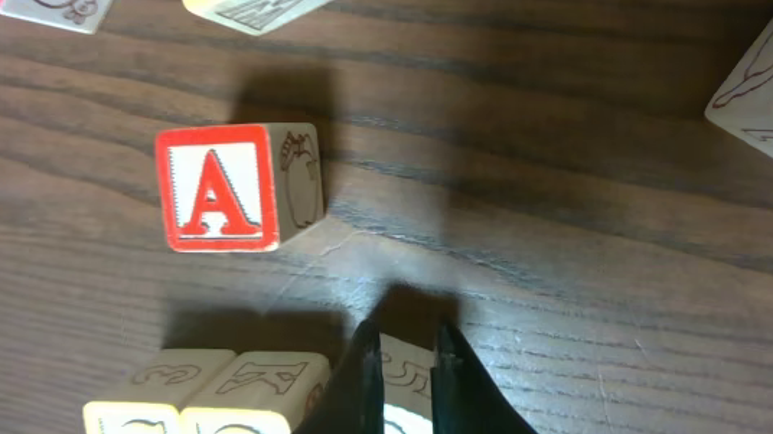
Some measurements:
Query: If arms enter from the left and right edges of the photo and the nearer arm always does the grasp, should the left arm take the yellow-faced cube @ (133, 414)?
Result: yes
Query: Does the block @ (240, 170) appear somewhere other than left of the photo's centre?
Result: no
